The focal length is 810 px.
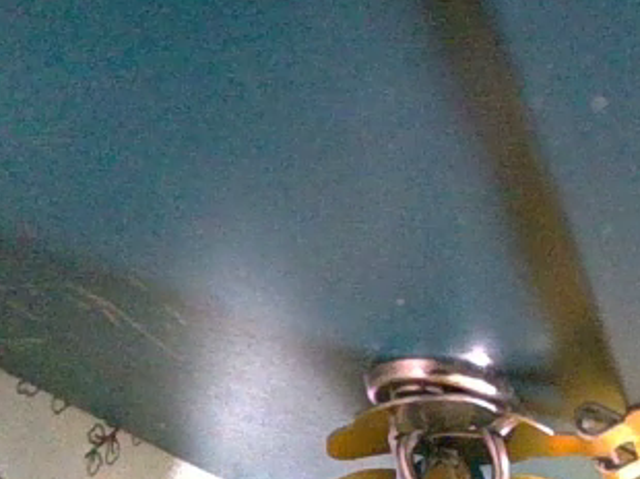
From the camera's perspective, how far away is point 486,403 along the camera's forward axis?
71mm

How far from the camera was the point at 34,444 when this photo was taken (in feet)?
0.284

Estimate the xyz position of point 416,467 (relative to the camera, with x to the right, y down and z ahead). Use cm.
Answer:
(0.9, 2.1, 7.5)

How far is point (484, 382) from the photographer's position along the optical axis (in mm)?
70

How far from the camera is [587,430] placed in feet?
0.253

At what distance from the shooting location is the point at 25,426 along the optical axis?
0.086 m

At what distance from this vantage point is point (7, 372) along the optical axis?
3.33 inches

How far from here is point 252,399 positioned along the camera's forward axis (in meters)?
0.086

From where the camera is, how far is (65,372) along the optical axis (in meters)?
0.084

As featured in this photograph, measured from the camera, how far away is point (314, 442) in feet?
0.317
